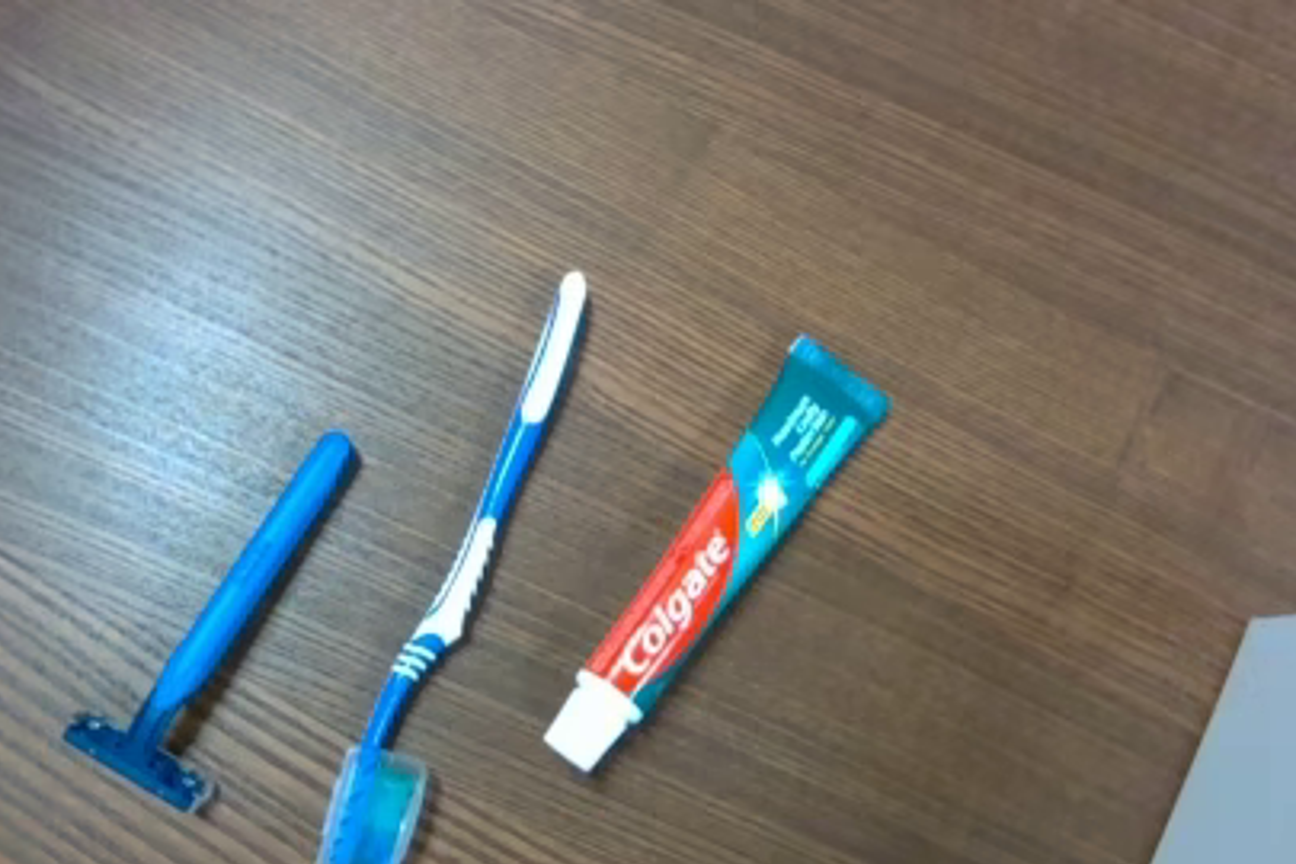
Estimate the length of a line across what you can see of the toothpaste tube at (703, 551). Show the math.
Physical span ≈ 14.4 cm
Edge pixels: (550, 747), (847, 369)
Span in the image = sqrt((847 - 550)^2 + (747 - 369)^2) = 481 px
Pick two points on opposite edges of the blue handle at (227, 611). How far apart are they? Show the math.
Physical span ≈ 10.5 cm
Edge pixels: (131, 752), (347, 439)
Span in the image = sqrt((347 - 131)^2 + (752 - 439)^2) = 380 px
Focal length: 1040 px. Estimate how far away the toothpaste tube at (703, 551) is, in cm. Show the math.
Distance = focal length * physical span / span in the image = 1040 * 14.4 / 481 = 31.1 cm
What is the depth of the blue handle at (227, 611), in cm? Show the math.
Distance = focal length * physical span / span in the image = 1040 * 10.5 / 380 = 28.7 cm
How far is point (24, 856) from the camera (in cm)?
28.8
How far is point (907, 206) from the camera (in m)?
0.329
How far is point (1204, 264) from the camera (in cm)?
33.3
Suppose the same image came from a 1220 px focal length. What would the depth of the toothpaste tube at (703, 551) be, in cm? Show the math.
Distance = focal length * physical span / span in the image = 1220 * 14.4 / 481 = 36.5 cm
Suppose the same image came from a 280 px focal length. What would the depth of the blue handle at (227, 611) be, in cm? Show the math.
Distance = focal length * physical span / span in the image = 280 * 10.5 / 380 = 7.7 cm
